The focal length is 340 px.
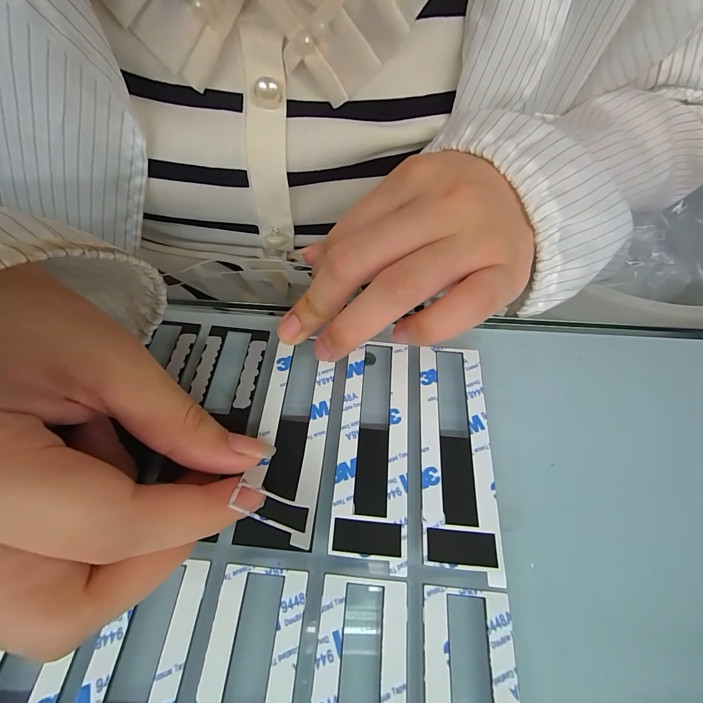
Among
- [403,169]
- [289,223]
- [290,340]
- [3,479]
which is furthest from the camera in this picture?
[289,223]

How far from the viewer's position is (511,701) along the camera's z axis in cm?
9.7

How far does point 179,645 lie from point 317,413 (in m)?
0.083

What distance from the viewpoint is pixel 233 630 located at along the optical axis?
10.4 cm

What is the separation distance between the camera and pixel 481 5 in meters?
0.144

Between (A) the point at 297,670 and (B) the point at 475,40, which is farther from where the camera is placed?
(B) the point at 475,40

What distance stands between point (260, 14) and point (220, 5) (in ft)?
0.056

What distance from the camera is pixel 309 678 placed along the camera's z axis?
3.90 inches

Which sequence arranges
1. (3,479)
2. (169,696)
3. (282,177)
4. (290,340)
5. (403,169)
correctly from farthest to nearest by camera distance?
(282,177), (290,340), (403,169), (169,696), (3,479)

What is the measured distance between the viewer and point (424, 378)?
5.88 inches

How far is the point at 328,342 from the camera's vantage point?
13.3cm

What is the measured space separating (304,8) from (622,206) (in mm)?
169

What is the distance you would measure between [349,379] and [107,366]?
3.43 inches

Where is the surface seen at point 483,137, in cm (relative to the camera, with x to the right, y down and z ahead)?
(5.9, -9.5, 14.9)

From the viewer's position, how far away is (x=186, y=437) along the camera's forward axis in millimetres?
108

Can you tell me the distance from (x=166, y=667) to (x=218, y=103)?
0.231 metres

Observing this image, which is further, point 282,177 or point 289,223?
point 289,223

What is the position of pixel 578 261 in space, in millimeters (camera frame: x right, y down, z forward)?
(106, -42, 157)

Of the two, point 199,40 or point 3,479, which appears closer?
point 3,479

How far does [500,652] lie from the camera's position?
102mm

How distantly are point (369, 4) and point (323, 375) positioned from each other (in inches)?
6.26

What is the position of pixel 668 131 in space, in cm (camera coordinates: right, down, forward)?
(19.8, -13.7, 21.0)

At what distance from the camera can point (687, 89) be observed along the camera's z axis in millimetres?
211
